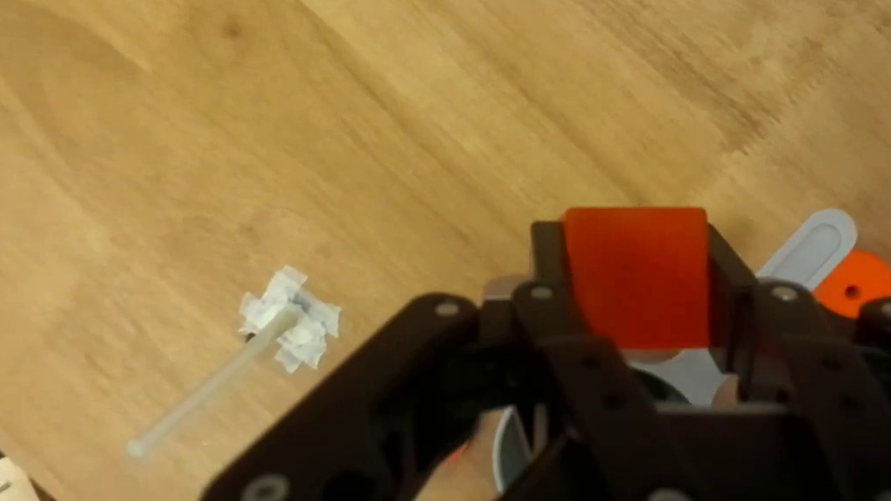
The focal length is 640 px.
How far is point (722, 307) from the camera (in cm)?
13.8
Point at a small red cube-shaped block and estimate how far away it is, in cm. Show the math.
Position in the image: (637, 279)
Edges: (635, 208), (635, 350)
Size in the image = 350 − 208 = 142 px
Real size ≈ 3.3 cm
Depth = focal length × real size / size in the image = 640 × 3.3 / 142 = 14.9 cm
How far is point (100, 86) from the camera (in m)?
0.309
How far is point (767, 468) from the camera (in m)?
0.085
